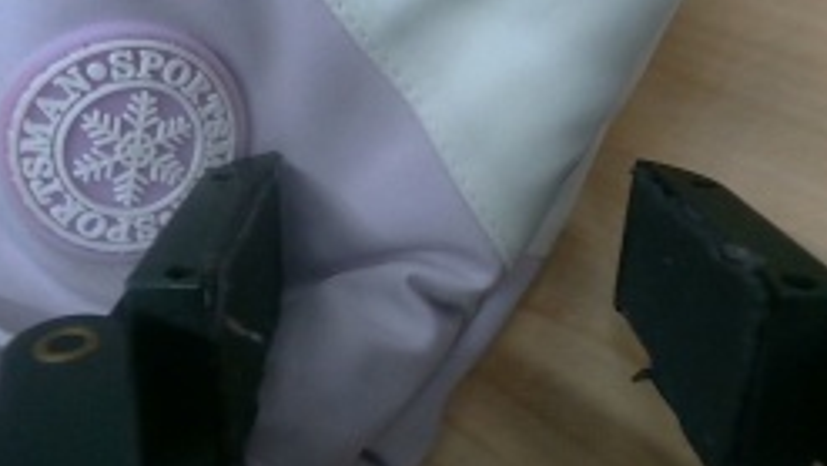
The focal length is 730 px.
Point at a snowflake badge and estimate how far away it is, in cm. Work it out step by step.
Position in the image: (122, 125)
Edges: (39, 216), (196, 51)
Apparent size = √((196 - 39)² + (216 - 51)²) = 228 px
Actual size ≈ 2.9 cm
Depth = focal length · actual size / apparent size = 730 · 2.9 / 228 = 9.3 cm
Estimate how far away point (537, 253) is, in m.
0.12
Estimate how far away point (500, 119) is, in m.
0.09
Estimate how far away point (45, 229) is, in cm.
9.3
